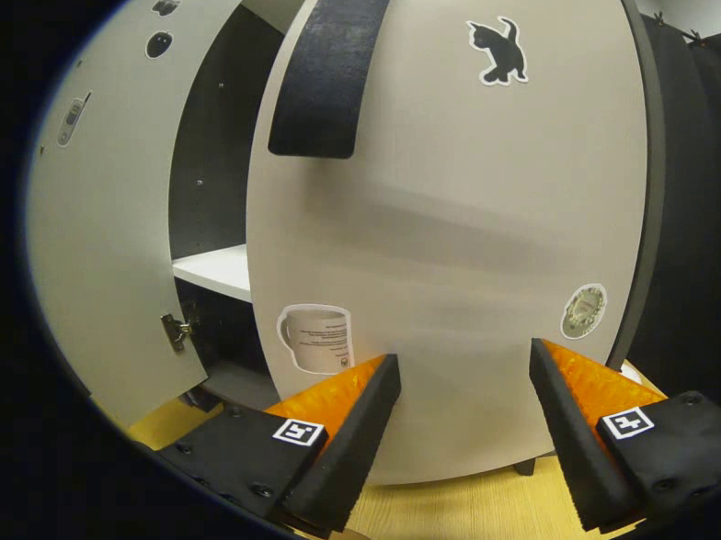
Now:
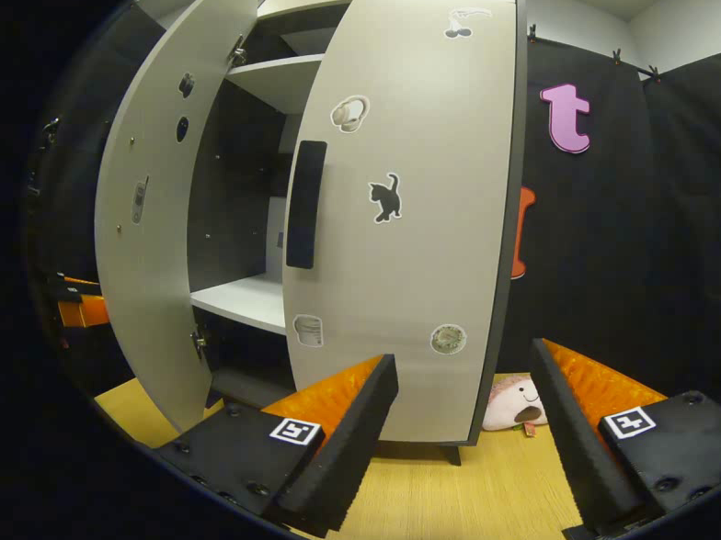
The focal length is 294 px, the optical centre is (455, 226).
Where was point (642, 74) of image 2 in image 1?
[686, 38]
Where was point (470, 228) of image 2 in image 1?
[618, 125]
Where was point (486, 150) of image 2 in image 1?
[616, 32]
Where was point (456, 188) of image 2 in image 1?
[592, 68]
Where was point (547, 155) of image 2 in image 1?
hidden
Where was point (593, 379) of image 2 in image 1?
on the gripper
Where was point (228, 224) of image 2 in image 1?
[229, 170]
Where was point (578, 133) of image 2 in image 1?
hidden
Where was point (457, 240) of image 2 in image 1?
[604, 141]
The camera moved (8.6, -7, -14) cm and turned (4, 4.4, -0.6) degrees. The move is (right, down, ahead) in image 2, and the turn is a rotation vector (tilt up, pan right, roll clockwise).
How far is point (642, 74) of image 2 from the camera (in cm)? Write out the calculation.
Same point in image 1: (686, 38)
Lens distortion: too large to triangulate
Depth ≈ 96.0 cm
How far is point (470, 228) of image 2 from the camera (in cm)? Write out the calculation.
Same point in image 1: (618, 125)
Lens distortion: too large to triangulate
Depth ≈ 32.9 cm
